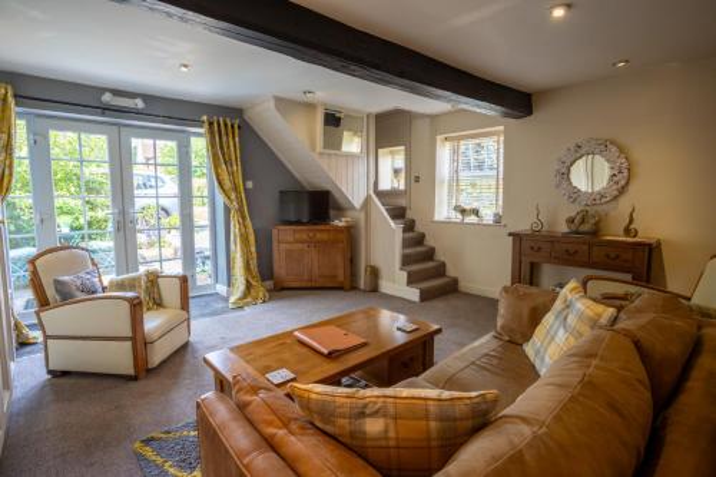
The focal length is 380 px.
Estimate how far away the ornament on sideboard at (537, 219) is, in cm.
409.0
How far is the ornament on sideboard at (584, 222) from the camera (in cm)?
361.7
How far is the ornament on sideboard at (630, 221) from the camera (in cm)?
347.0
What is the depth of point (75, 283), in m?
2.730
